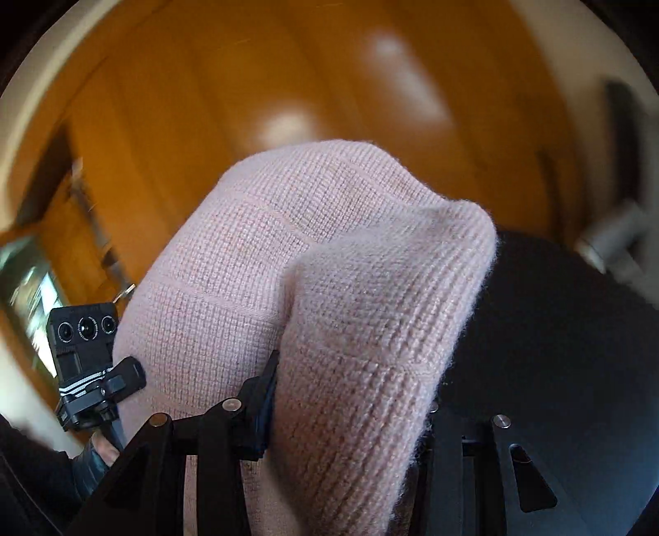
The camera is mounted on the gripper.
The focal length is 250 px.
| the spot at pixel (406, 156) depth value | 758 mm. |
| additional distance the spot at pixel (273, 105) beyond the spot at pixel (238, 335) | 563 mm. |
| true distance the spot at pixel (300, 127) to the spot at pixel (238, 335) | 811 mm. |
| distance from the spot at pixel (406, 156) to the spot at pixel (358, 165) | 769 mm. |
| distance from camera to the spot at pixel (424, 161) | 762 mm. |
